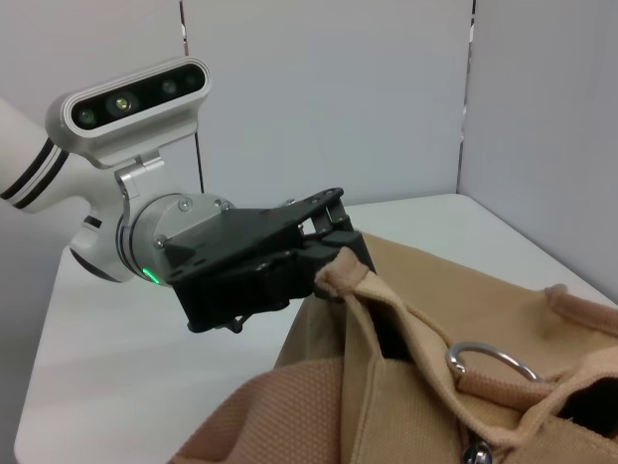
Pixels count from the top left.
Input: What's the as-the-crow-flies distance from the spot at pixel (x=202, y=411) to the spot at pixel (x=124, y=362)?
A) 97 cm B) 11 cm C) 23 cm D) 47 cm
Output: B
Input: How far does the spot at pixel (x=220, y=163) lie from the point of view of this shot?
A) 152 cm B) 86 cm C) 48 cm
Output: B
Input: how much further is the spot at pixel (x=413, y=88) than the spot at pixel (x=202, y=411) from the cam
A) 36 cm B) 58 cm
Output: A
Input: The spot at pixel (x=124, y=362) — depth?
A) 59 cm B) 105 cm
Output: A
